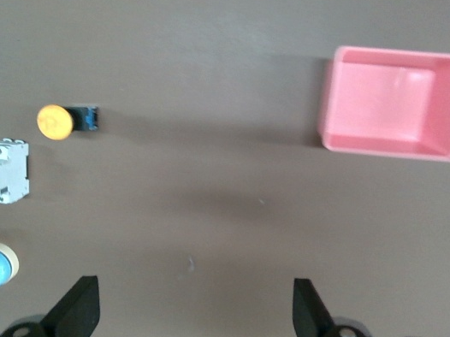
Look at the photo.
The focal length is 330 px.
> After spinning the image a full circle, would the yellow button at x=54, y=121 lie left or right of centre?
left
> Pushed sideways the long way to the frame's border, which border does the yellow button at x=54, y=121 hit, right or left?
right
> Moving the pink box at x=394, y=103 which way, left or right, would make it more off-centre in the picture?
right
